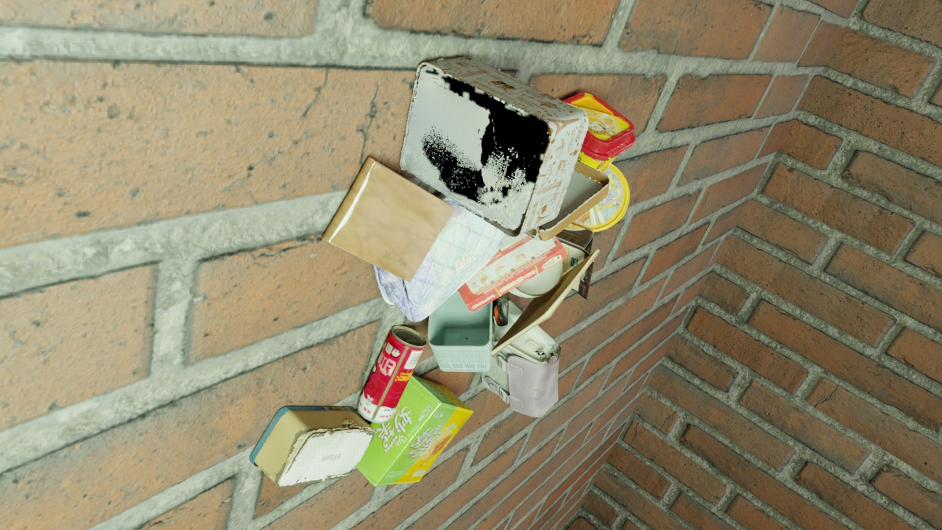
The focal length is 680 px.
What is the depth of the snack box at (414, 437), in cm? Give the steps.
Edges: (447, 388), (373, 485)
Actual size ≈ 19.4 cm
Apparent size = √((447 − 373)² + (485 − 388)²) = 122 px
Distance from the camera = focal length × actual size / apparent size = 680 × 19.4 / 122 = 108.1 cm
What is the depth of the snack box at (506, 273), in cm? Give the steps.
Edges: (460, 294), (558, 240)
Actual size ≈ 15.3 cm
Apparent size = √((558 − 460)² + (294 − 240)²) = 112 px
Distance from the camera = focal length × actual size / apparent size = 680 × 15.3 / 112 = 92.9 cm
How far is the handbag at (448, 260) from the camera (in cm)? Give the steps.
Edges: (388, 303), (481, 217)
Actual size ≈ 15.9 cm
Apparent size = √((481 − 388)² + (303 − 217)²) = 127 px
Distance from the camera = focal length × actual size / apparent size = 680 × 15.9 / 127 = 85.1 cm
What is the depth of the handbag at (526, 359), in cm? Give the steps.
Edges: (513, 302), (514, 410)
Actual size ≈ 19.7 cm
Apparent size = √((514 − 513)² + (410 − 302)²) = 108 px
Distance from the camera = focal length × actual size / apparent size = 680 × 19.7 / 108 = 124.0 cm
